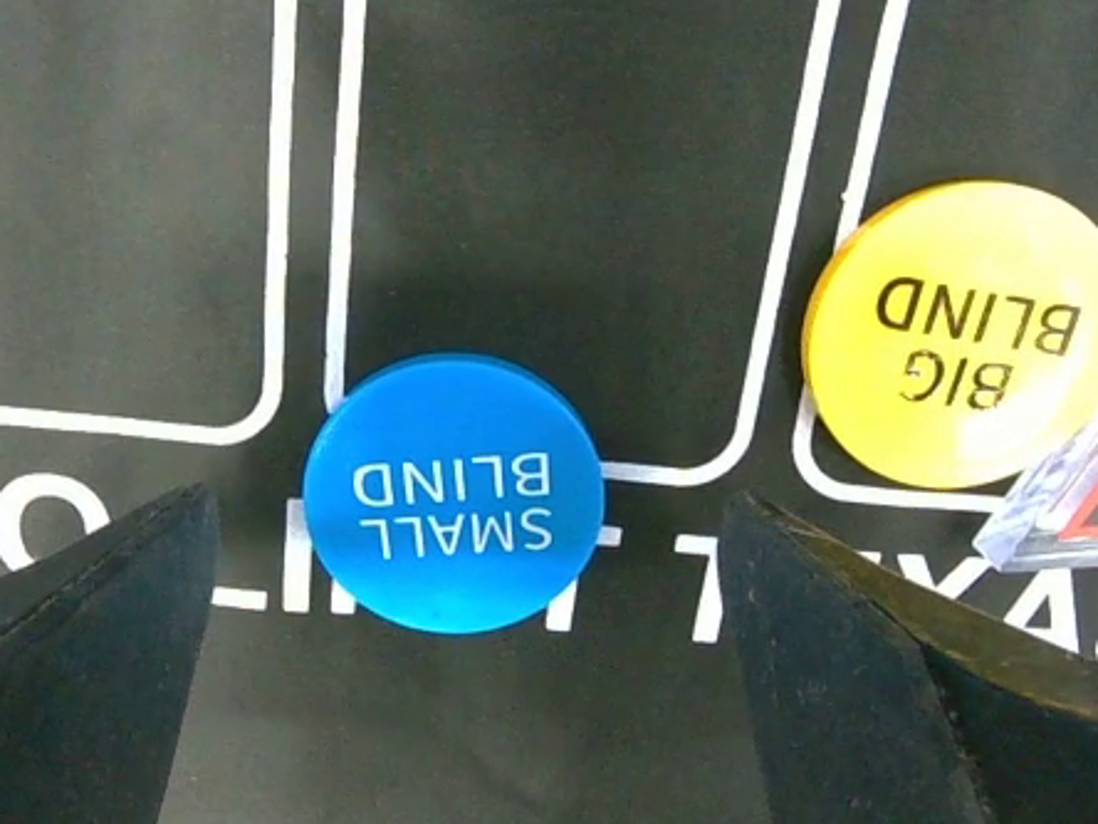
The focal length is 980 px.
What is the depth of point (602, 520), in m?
0.168
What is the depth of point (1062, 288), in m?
0.149
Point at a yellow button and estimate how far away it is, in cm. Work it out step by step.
Position in the image: (968, 320)
Edge pixels: (847, 449), (1081, 215)
Size in pixels = √((1081 - 847)² + (449 - 215)²) = 331 px
Physical size ≈ 5.0 cm
Distance from the camera = focal length · physical size / size in pixels = 980 · 5.0 / 331 = 14.8 cm
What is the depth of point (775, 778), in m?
0.119
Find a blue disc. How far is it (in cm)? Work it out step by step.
Position in the image: (451, 473)
Edge pixels: (305, 493), (602, 493)
Size in pixels = 602 - 305 = 297 px
Physical size ≈ 4.7 cm
Distance from the camera = focal length · physical size / size in pixels = 980 · 4.7 / 297 = 15.5 cm
